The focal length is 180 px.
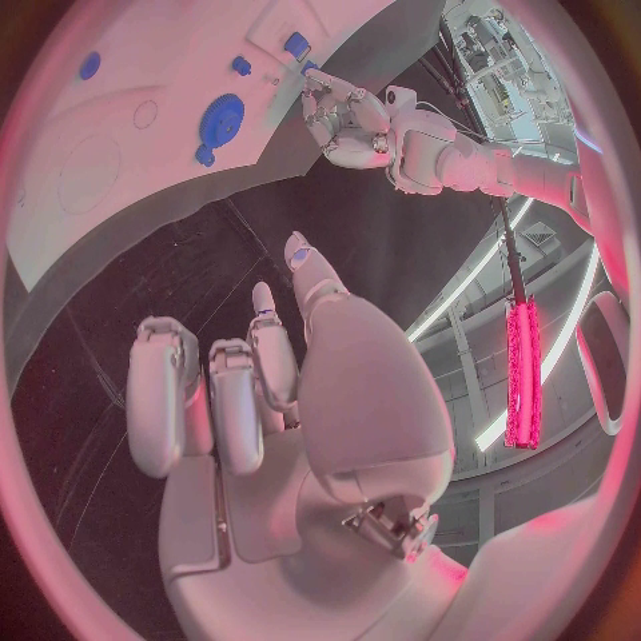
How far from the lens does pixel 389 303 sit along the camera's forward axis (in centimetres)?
123.9

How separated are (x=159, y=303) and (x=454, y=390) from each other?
3160mm

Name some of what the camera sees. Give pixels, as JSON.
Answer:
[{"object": "disc", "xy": [221, 119]}]

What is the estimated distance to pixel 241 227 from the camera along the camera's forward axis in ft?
2.878

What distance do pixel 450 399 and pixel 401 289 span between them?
1.973 m

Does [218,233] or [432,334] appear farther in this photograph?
[432,334]

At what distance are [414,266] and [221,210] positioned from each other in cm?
121.5

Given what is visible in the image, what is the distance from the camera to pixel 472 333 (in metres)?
2.160

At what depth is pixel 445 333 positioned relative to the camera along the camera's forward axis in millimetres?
2555

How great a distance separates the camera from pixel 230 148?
0.214 metres

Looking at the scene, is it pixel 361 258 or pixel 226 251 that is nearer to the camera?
pixel 226 251

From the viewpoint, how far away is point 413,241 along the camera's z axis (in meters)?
1.013

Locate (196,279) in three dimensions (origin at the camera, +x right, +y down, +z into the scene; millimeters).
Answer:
(-511, -140, 675)

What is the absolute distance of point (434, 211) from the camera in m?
0.913

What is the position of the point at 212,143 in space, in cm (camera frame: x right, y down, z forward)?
(-12.5, -17.4, 15.9)

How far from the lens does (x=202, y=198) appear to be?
0.256 metres

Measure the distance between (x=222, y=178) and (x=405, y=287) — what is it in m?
1.227

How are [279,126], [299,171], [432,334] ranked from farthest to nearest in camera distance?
[432,334]
[299,171]
[279,126]
